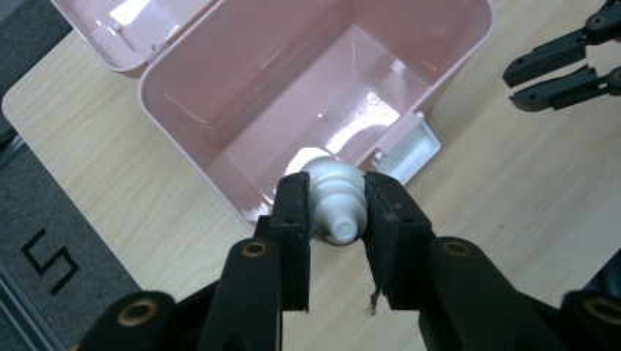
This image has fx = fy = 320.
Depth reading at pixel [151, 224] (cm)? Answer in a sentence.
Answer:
The camera is 34.0 cm from pixel [151, 224].
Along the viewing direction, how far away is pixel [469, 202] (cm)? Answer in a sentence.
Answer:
It's 30.8 cm away.
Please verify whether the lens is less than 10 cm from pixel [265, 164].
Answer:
No.
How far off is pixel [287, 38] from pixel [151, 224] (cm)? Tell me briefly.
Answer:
Roughly 24.3 cm in a straight line.
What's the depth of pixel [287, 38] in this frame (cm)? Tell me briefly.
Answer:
Around 32.4 cm.
